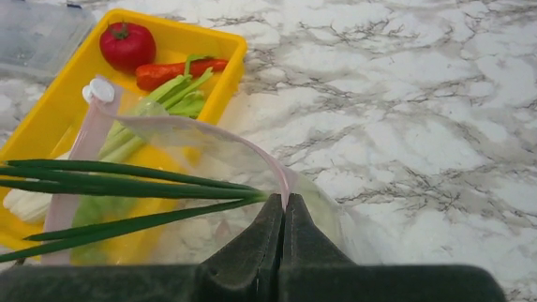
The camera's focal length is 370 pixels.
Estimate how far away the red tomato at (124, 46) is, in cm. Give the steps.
True size ≈ 7.8 cm
Edges: (105, 59), (149, 32)
Size in the image = √((149 - 105)² + (59 - 32)²) = 52 px
Distance = focal length × true size / size in the image = 370 × 7.8 / 52 = 55.5 cm
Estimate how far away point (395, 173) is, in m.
0.49
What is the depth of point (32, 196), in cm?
46.5
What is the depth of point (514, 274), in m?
0.43
